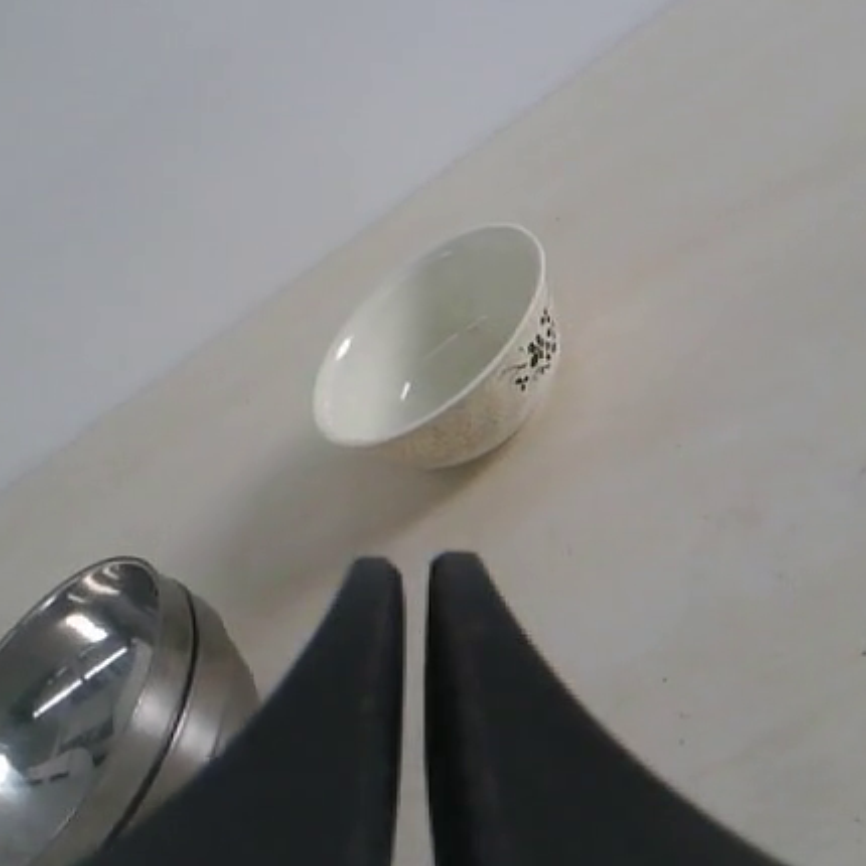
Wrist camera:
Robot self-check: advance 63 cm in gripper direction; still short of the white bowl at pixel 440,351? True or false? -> False
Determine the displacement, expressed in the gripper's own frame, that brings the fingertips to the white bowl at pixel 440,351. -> Right 1.6 cm, down 9.4 cm, forward 35.9 cm
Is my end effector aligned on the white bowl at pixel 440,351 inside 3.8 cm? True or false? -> False
